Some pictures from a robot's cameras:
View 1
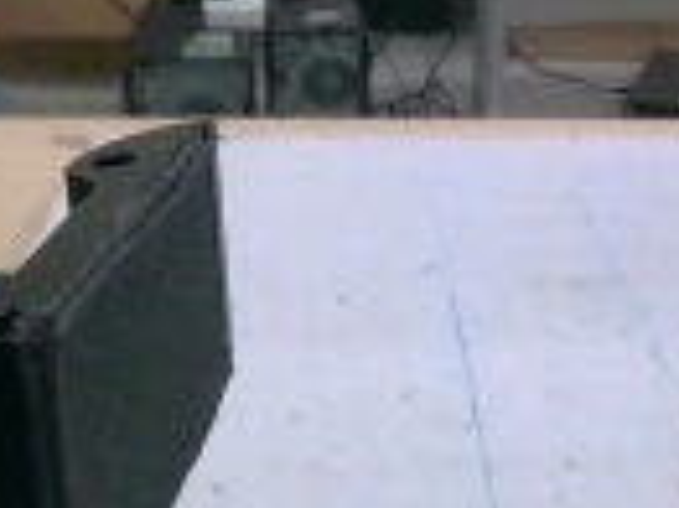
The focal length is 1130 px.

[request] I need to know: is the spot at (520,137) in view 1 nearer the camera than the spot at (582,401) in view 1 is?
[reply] No
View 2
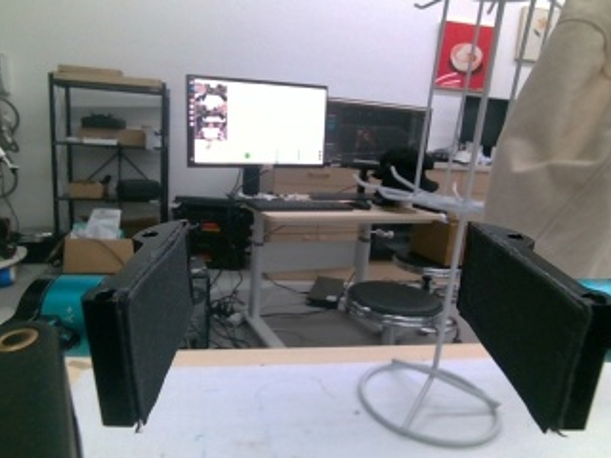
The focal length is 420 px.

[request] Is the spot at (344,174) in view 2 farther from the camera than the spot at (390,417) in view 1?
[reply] Yes
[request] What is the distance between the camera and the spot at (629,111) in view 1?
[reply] Approximately 233.6 cm
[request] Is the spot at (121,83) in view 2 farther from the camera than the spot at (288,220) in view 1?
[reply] Yes
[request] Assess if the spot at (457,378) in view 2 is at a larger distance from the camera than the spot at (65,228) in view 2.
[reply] No
